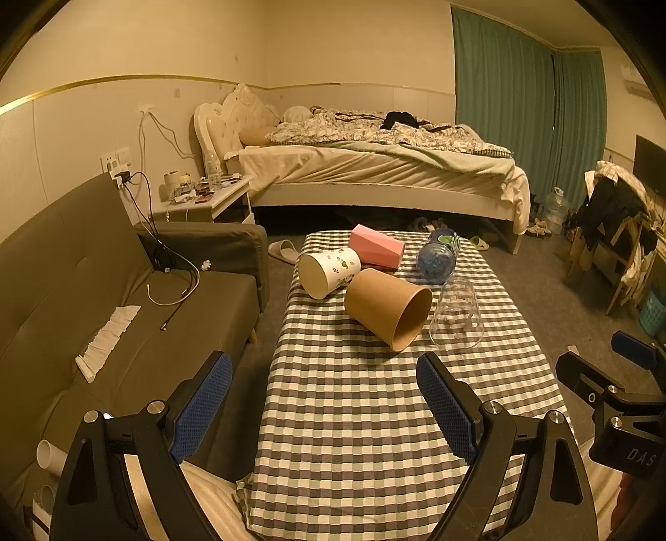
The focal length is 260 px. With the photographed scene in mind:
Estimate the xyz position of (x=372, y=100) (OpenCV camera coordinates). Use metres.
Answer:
(0.529, -2.011, 2.232)

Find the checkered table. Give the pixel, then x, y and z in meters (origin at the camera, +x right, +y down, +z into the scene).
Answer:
(362,437), at (0.040, 0.158, 0.230)

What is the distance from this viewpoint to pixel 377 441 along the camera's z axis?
8.90 inches

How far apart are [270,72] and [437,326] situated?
310.8 centimetres

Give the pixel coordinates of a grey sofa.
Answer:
(83, 291)

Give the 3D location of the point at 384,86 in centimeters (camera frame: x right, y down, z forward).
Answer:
(66.3, -215.6, 211.0)

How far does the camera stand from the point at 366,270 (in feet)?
1.090

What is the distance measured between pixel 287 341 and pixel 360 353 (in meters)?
0.098

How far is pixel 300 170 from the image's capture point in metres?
1.382

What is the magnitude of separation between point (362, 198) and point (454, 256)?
110.4cm

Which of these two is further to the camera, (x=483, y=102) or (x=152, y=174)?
(x=483, y=102)

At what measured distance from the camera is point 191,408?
2.85 inches

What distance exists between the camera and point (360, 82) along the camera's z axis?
211.4 cm

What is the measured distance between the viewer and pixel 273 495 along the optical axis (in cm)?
18.0

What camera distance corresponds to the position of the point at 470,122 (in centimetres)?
219.2

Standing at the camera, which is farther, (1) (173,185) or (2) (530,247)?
(2) (530,247)

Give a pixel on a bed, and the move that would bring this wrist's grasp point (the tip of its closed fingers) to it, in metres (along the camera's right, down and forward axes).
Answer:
[375, 167], offset (0.291, -0.702, 1.190)

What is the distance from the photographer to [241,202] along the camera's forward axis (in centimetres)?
138.0

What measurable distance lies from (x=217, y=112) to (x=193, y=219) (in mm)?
900

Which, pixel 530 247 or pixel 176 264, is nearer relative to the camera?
pixel 176 264
